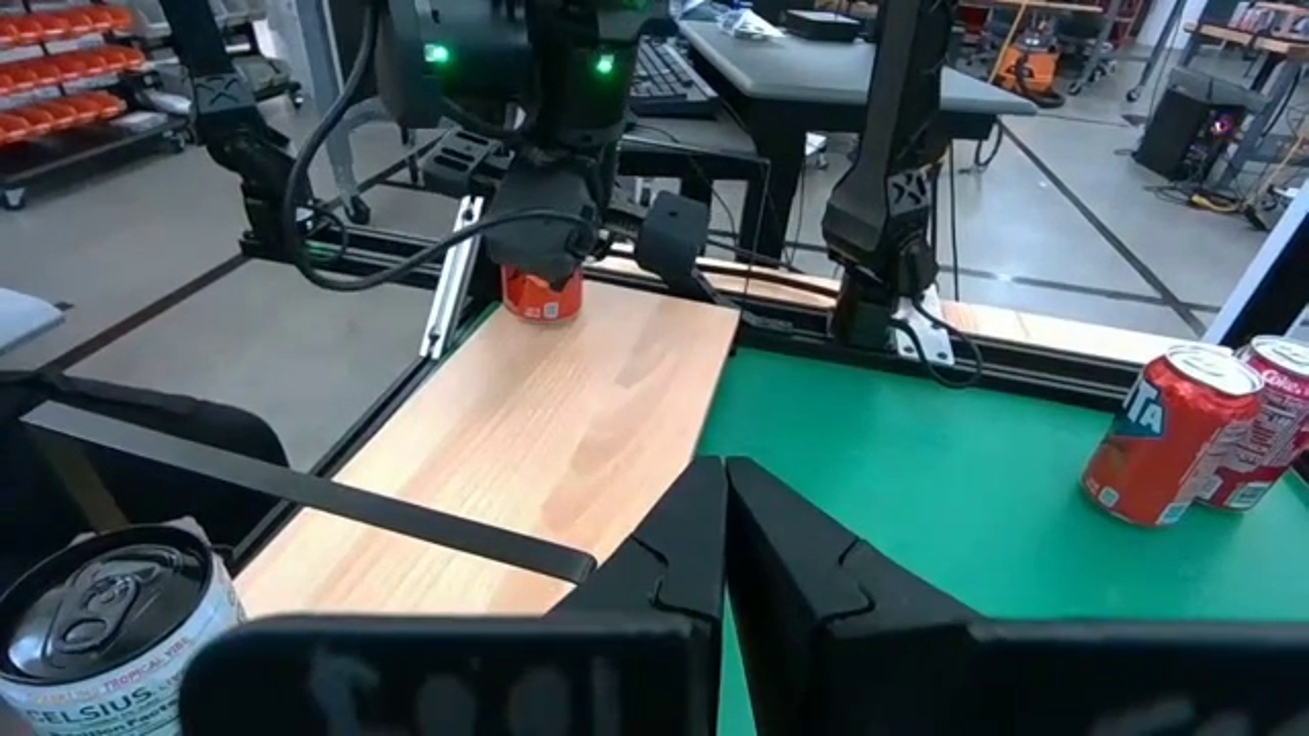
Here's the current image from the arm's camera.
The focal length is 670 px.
Need the red canned beverage @ <1183, 418>'s length.
Options: 5.4 cm | 12.7 cm | 8.3 cm
12.7 cm
